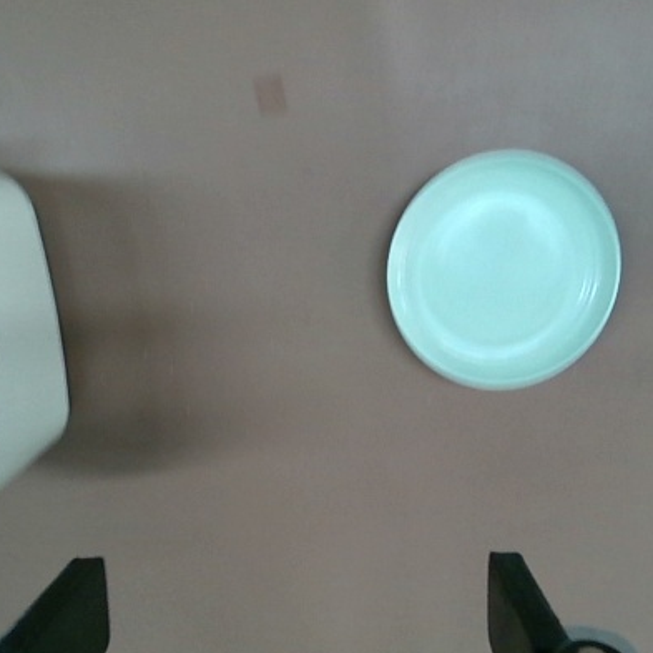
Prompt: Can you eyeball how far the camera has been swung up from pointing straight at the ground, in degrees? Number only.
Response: 12

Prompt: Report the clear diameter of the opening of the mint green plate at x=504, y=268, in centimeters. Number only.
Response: 19

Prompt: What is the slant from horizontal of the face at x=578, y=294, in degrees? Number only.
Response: 13

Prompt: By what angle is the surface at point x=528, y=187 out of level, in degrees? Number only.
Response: 16

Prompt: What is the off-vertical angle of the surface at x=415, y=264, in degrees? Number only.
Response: 76

